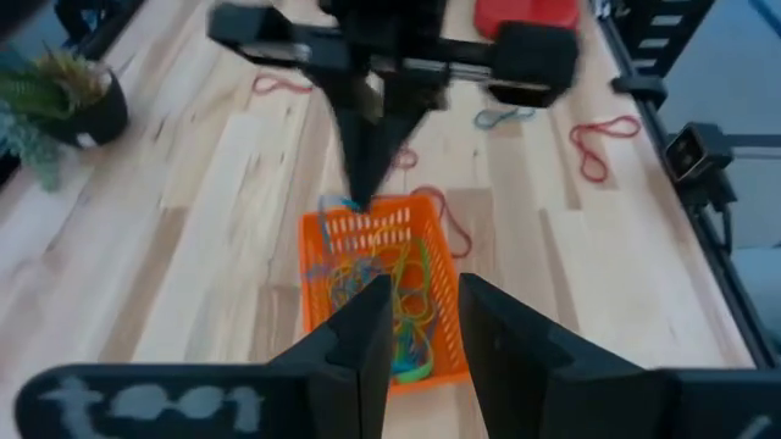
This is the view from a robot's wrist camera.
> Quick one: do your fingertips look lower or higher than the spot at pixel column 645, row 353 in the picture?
higher
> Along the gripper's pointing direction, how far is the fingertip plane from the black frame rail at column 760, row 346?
6.4 inches
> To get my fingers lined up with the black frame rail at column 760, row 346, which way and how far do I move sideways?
right: 11.1 inches
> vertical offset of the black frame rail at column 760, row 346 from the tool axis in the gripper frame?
down: 5.6 inches
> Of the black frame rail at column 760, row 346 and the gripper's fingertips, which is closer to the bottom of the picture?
the black frame rail at column 760, row 346
